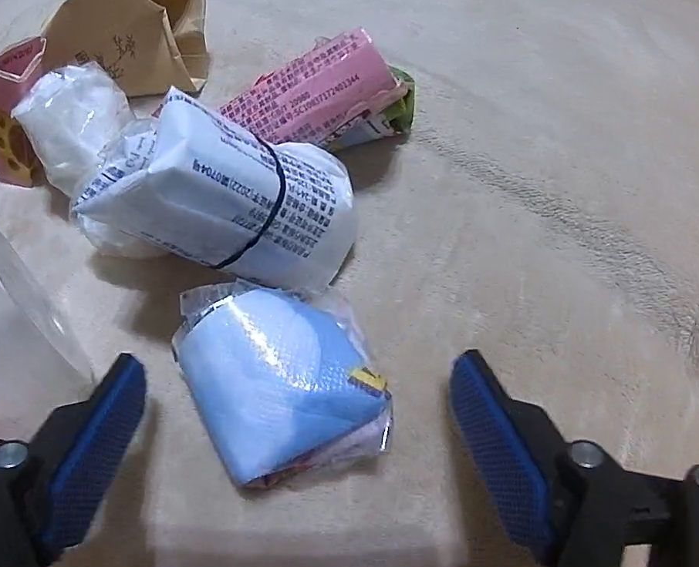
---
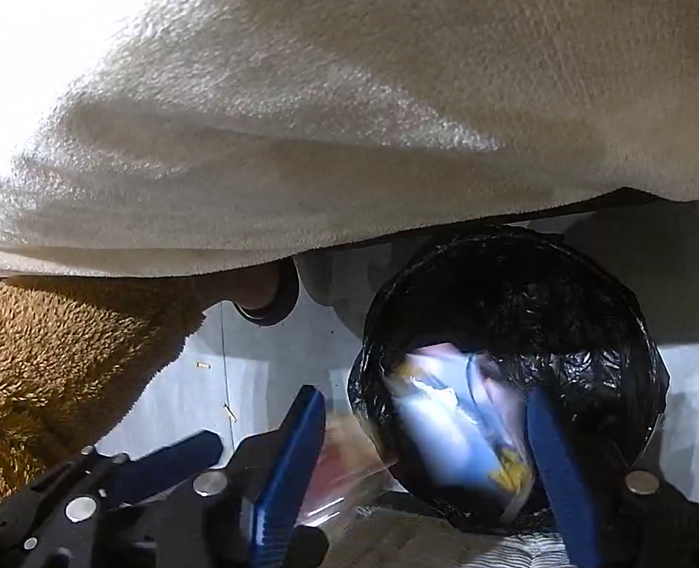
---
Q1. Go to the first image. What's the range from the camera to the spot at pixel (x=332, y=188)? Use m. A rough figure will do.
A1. 0.14 m.

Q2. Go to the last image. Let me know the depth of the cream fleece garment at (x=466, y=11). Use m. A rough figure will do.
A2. 0.06 m.

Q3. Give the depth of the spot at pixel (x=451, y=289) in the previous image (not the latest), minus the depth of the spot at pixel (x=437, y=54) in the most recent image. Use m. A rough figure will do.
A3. 0.08 m.

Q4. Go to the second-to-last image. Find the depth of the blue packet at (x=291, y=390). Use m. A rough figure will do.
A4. 0.11 m.

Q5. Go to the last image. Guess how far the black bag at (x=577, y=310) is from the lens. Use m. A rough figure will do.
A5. 0.39 m.

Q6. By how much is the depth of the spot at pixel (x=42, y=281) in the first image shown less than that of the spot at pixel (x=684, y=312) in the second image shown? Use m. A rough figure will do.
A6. 0.21 m.

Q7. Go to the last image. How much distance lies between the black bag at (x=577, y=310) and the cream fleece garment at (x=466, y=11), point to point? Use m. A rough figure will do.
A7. 0.38 m.

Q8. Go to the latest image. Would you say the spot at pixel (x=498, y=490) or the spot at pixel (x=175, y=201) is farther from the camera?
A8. The spot at pixel (x=498, y=490).

